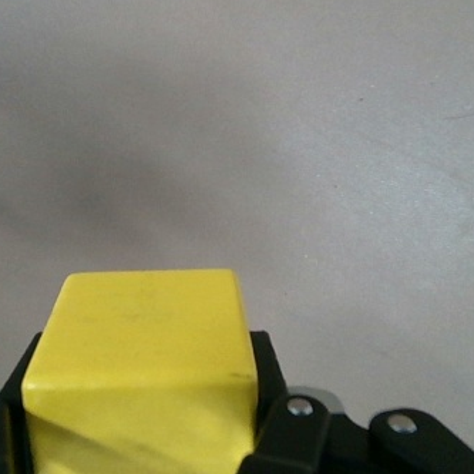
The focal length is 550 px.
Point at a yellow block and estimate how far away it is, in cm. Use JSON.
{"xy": [143, 376], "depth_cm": 11.2}
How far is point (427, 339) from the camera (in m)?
0.297
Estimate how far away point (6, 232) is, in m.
0.316
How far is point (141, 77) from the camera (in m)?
0.303
